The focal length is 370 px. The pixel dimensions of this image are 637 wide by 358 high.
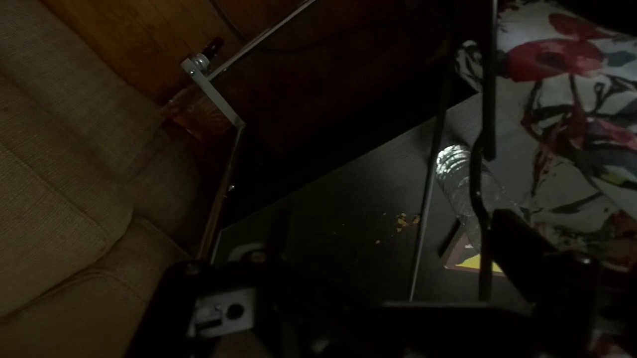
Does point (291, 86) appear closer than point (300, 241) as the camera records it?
No

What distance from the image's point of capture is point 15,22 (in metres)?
0.665

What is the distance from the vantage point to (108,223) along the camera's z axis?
1.961 feet

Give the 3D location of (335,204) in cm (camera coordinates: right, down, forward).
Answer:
(1.9, 3.4, 52.2)

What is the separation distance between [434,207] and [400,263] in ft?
0.411

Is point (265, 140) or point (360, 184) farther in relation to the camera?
point (265, 140)

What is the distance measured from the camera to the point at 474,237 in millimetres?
406

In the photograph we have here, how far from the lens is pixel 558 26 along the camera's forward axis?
25.4 cm

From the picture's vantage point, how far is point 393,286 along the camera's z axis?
647 millimetres

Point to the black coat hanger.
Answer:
(476,188)

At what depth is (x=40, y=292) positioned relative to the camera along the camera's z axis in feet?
1.923

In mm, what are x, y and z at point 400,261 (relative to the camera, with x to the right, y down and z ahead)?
(131, 136, 610)

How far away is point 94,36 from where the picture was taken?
82.2 centimetres

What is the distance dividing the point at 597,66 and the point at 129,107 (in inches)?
33.75

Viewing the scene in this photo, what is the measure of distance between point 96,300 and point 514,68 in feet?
2.239

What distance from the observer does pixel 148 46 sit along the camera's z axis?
0.842 m

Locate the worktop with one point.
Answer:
[344,244]

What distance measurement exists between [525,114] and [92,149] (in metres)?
0.692
